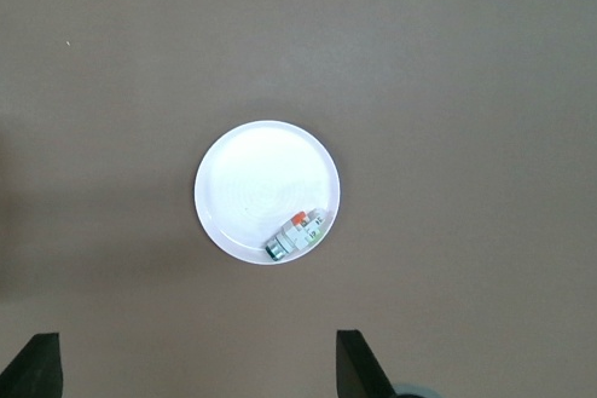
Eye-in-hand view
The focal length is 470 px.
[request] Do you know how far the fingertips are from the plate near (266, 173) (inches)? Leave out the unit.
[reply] 17.6
